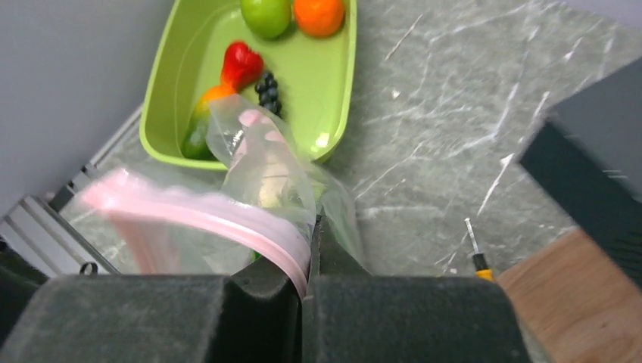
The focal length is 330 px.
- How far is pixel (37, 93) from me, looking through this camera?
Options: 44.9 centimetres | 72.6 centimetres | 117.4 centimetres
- 44.9 centimetres
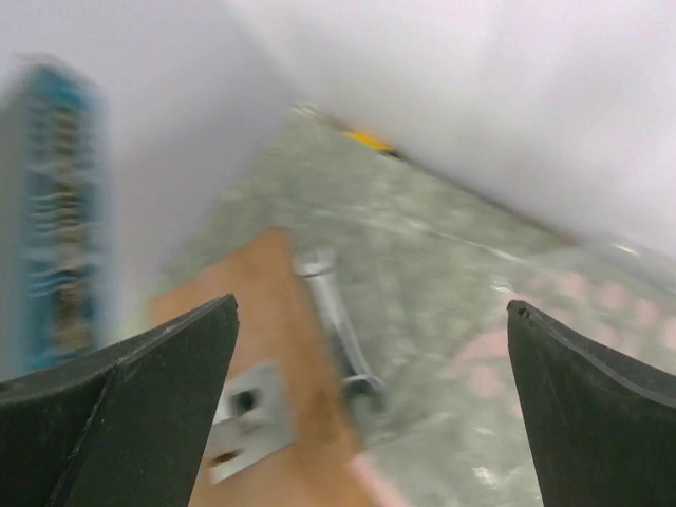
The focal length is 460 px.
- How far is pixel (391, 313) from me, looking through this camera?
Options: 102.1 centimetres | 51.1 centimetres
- 51.1 centimetres
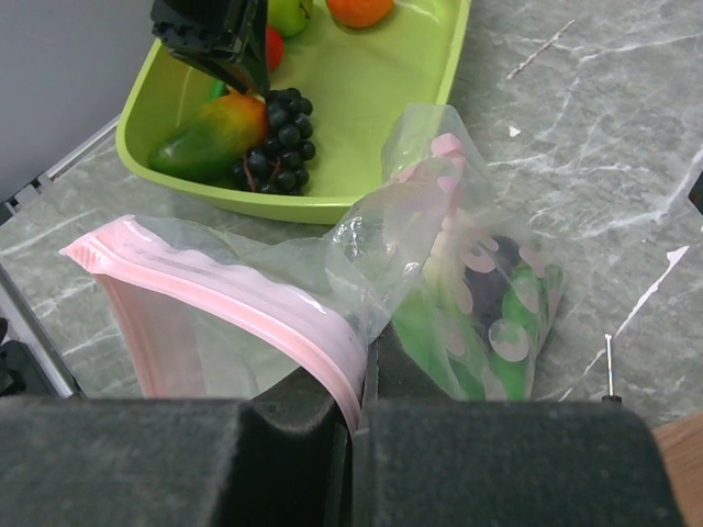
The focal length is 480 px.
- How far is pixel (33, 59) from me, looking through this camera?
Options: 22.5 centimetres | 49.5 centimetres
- 49.5 centimetres
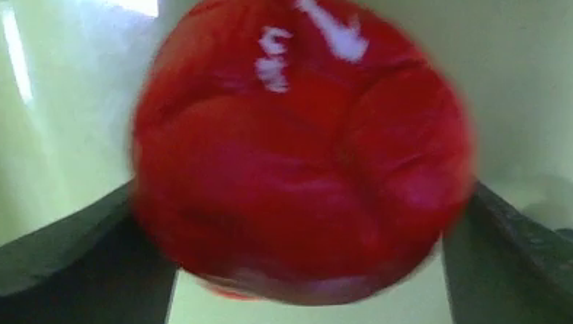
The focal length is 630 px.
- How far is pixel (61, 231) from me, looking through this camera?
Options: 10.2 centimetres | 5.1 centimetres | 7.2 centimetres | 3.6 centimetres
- 10.2 centimetres
